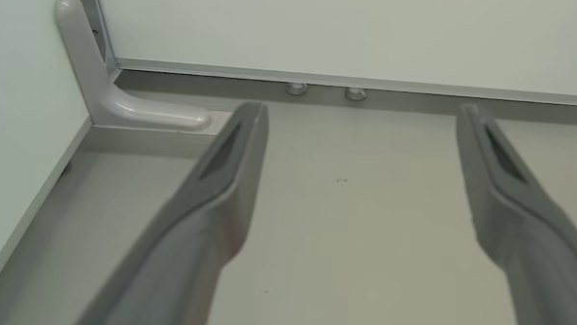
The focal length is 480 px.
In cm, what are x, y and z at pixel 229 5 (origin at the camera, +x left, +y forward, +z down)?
(7.8, 63.0, -21.1)

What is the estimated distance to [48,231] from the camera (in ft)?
1.927

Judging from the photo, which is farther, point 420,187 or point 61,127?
point 420,187

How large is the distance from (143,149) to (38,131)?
180 mm

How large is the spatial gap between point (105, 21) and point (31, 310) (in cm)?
36.5

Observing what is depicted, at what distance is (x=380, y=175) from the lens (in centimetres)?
66.1

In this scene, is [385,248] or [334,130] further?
[334,130]

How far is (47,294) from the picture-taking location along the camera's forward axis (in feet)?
1.770

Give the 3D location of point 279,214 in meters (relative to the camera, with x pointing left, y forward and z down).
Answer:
(0.009, 0.617, 0.063)

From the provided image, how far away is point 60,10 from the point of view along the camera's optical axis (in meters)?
0.494

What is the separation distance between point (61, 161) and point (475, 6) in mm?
543

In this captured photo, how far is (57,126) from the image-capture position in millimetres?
534

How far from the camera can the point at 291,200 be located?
62.9 cm

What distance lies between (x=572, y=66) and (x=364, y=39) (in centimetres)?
31.9

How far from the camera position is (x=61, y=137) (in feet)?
1.786

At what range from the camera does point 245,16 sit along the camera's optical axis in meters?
0.640

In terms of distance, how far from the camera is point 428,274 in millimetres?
563

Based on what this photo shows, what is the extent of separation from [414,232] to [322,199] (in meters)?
0.123

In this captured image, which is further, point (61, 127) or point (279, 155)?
point (279, 155)

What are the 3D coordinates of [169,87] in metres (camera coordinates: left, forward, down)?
(0.185, 0.769, -0.120)

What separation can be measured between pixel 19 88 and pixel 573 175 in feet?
2.299
